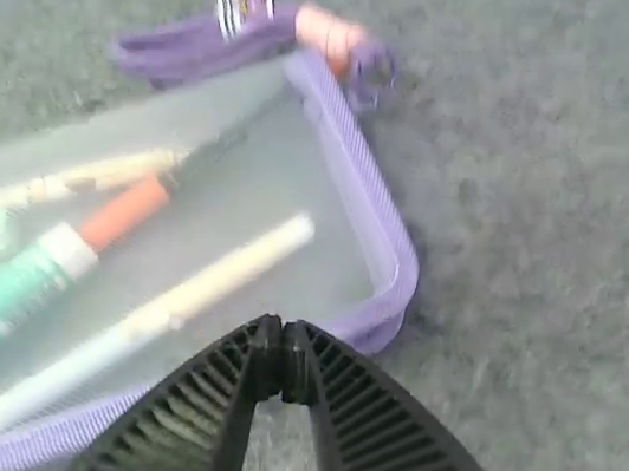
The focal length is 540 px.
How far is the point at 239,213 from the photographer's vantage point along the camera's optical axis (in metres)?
0.222

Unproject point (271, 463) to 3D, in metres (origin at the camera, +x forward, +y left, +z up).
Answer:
(0.183, 0.015, -0.078)

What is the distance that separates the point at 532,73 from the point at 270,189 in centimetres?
12.8

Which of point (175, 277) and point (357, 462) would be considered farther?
point (175, 277)

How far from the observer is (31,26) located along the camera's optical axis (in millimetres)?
270

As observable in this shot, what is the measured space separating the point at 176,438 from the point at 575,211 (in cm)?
18.3

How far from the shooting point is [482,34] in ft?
0.823

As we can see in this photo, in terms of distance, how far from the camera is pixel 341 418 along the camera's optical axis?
0.096m

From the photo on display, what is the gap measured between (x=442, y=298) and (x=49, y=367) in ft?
0.493

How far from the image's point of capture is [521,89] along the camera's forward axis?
0.238 metres

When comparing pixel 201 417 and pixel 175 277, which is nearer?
pixel 201 417

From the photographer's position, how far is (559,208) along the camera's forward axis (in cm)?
21.6

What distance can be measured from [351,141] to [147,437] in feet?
0.525

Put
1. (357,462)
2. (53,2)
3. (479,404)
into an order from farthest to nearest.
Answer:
(53,2) → (479,404) → (357,462)

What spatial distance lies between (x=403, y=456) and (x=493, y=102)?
0.621 feet

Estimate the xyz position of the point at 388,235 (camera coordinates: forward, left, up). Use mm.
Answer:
(206, -28, 0)

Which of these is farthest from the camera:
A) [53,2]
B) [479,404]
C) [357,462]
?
[53,2]

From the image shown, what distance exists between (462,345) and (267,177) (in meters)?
0.103

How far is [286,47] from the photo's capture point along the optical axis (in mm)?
254

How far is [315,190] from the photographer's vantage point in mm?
224

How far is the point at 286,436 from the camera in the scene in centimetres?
18.6

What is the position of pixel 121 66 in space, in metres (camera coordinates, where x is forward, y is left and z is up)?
(0.255, 0.091, 0.080)

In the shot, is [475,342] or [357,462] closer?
[357,462]
